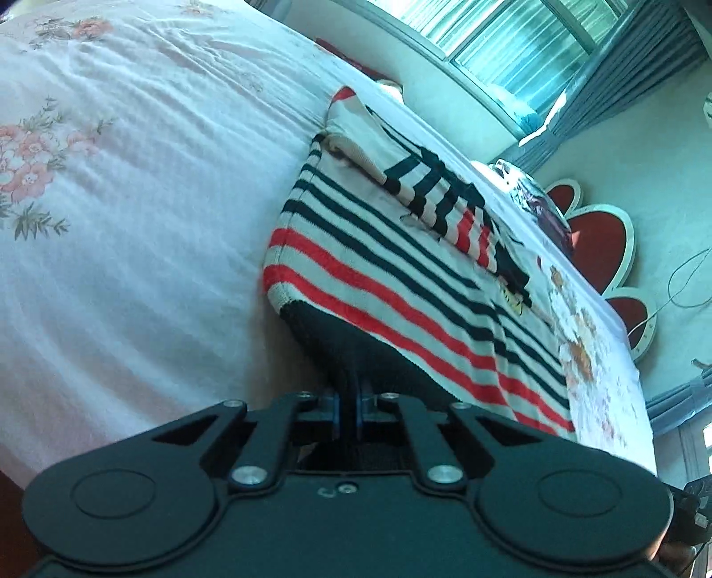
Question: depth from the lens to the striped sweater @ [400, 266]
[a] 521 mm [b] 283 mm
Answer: [b]

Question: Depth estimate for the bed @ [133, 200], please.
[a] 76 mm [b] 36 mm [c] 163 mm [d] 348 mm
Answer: [c]

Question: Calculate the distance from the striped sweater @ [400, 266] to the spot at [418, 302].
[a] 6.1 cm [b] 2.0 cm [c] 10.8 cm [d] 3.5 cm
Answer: [d]

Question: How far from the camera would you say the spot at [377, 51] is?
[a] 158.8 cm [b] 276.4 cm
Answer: [a]

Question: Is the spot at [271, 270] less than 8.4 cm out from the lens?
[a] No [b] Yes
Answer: [a]

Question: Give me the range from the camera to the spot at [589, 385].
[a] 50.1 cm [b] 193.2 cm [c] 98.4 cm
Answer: [a]

